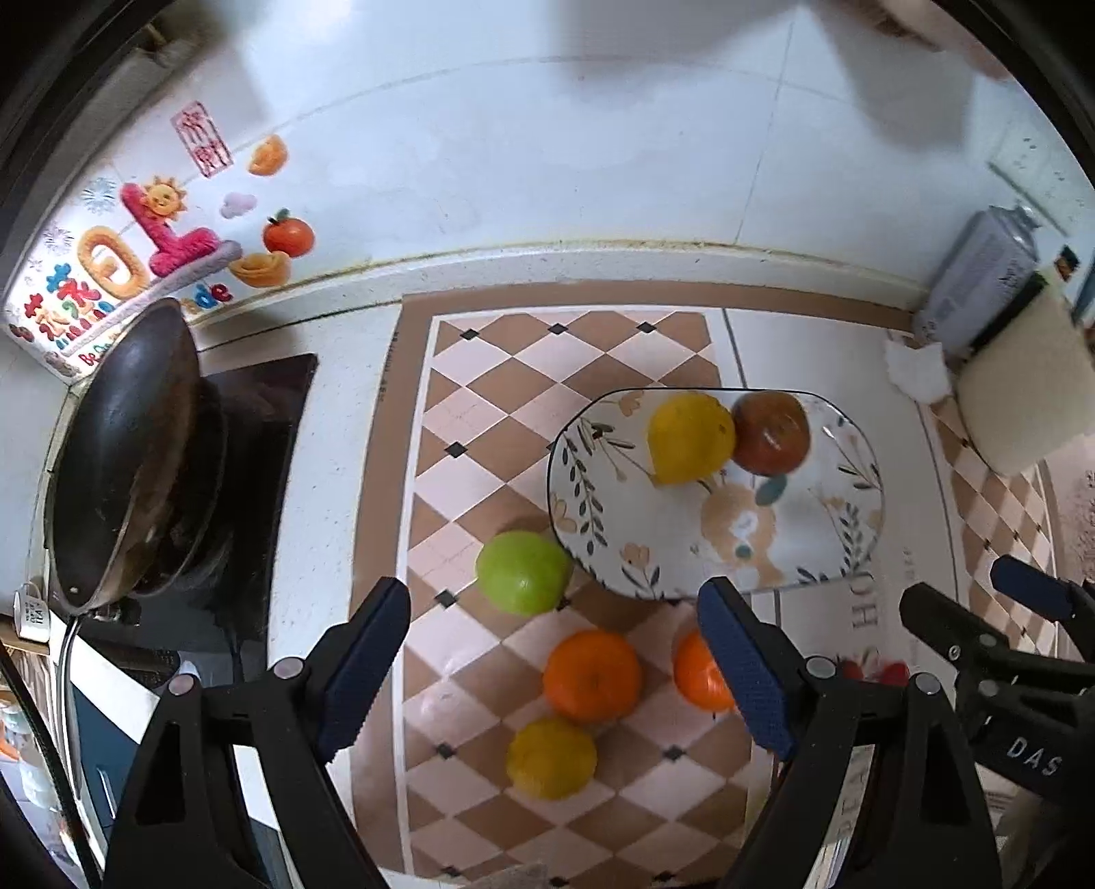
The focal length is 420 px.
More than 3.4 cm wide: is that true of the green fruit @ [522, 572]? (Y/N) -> Y
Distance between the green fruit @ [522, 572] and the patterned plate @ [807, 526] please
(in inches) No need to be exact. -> 9
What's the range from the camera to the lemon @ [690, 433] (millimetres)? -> 260
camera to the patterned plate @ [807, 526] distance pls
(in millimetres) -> 285
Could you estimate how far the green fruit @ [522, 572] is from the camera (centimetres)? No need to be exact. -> 25
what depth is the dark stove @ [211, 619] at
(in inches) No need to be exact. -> 11
